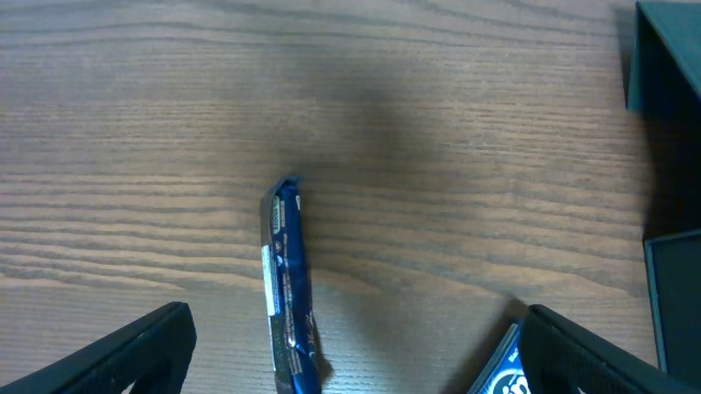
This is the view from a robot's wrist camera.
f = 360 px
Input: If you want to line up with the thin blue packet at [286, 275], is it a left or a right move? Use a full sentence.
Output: From the hand's current position, the thin blue packet at [286, 275] is to the left.
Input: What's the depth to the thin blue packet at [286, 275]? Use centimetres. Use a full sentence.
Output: Relative to the camera, the thin blue packet at [286, 275] sits at a depth of 21.3 cm.
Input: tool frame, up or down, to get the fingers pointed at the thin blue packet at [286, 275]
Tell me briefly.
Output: Go down.
